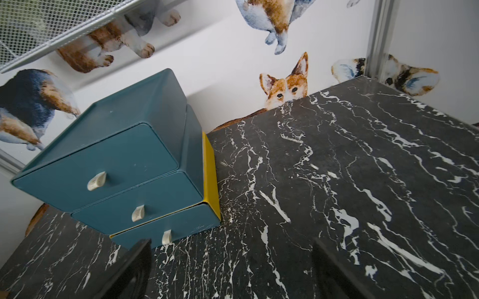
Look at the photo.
fingertip approach distance the bottom drawer @ column 197, row 218: 15.1 cm
the bottom drawer @ column 197, row 218 lateral offset from the fingertips: Left by 6.4 cm
